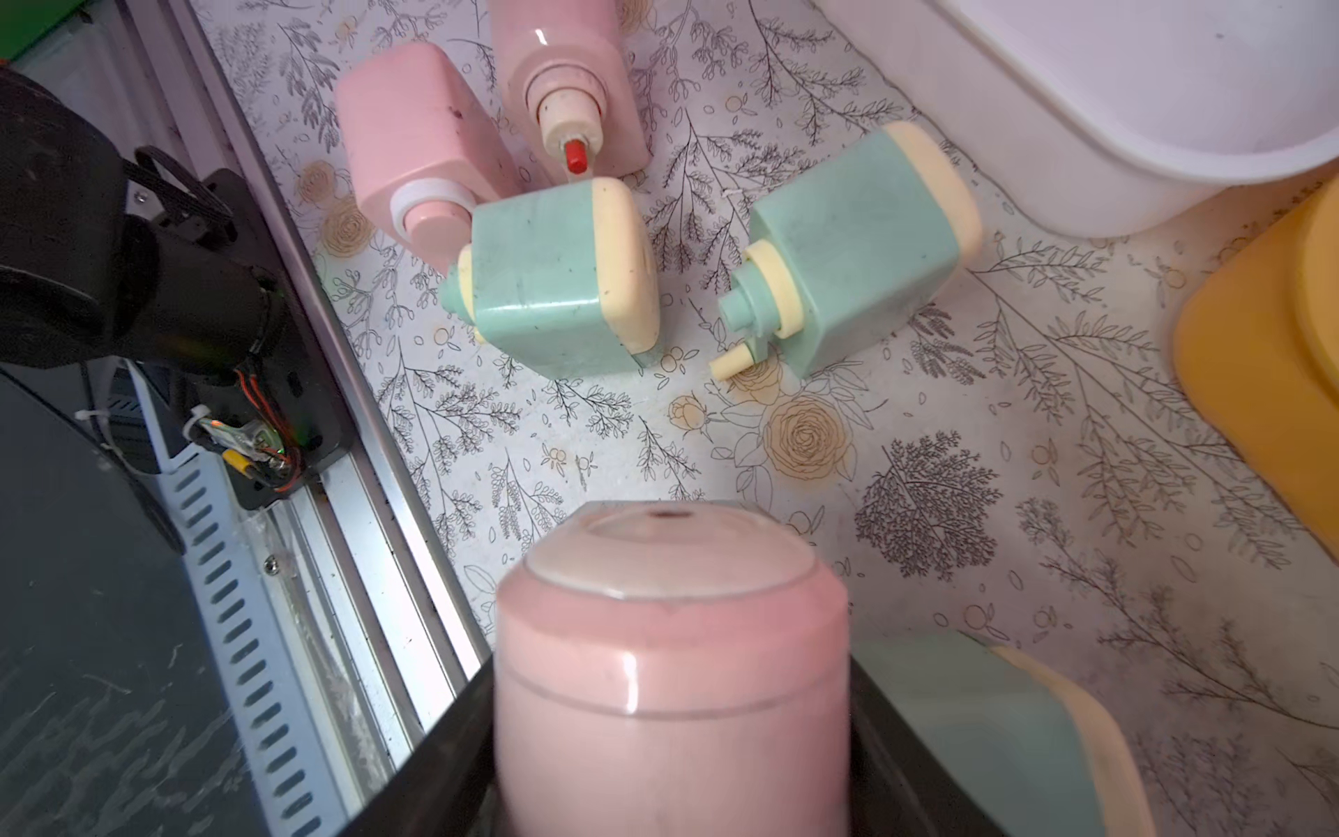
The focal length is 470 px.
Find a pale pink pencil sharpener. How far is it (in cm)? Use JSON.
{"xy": [671, 660], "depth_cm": 5.9}
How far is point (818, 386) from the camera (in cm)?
22.7
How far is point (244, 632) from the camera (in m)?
0.246
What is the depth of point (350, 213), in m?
0.288
